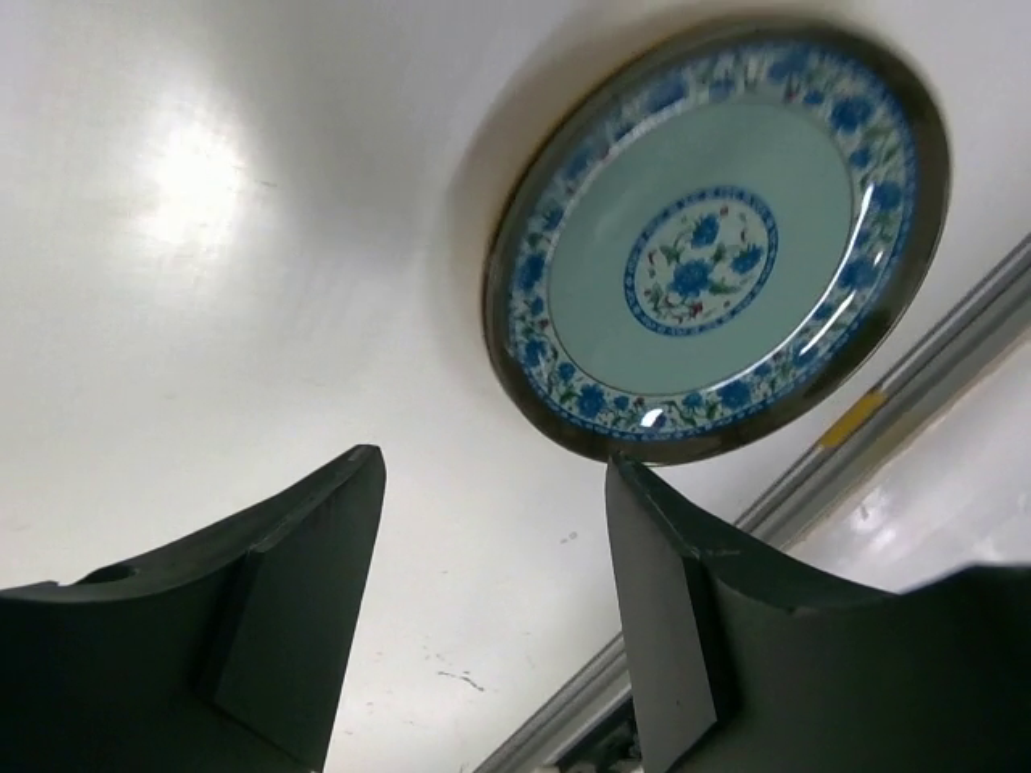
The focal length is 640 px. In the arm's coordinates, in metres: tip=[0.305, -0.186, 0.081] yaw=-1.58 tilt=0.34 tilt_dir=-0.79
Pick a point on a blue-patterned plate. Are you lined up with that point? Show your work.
Blue-patterned plate: at (717, 237)
Spot straight below the gripper: (445, 314)
Offset right in the picture ≈ 0.088 m
Offset up in the picture ≈ 0.022 m
Picture right, in the arm's axes = (cos(yaw), sin(yaw)) = (cos(-1.58), sin(-1.58)) = (-0.009, -1.000)
Picture up, in the arm's axes = (-sin(yaw), cos(yaw)) = (1.000, -0.009)
Move = offset right × picture right + offset up × picture up = 0.088 × (-0.009, -1.000) + 0.022 × (1.000, -0.009) = (0.021, -0.088) m
Goal = tip + move = (0.305, -0.186) + (0.021, -0.088) = (0.326, -0.274) m
Distance to move = √(0.021² + (-0.088)²) = 0.090 m
Lined up (within 0.02 m)? 0.090 ≥ 0.02, so no
